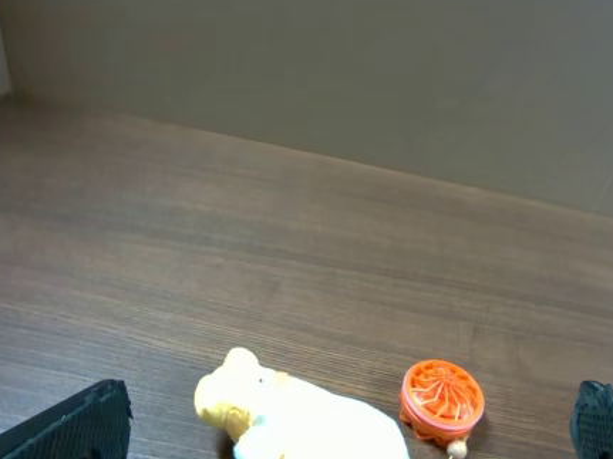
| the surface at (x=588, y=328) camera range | 15.0 inches |
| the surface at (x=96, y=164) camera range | 21.3 inches |
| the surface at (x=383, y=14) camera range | 20.7 inches |
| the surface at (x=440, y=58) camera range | 21.1 inches |
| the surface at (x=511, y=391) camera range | 12.4 inches |
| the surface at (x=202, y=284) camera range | 15.0 inches |
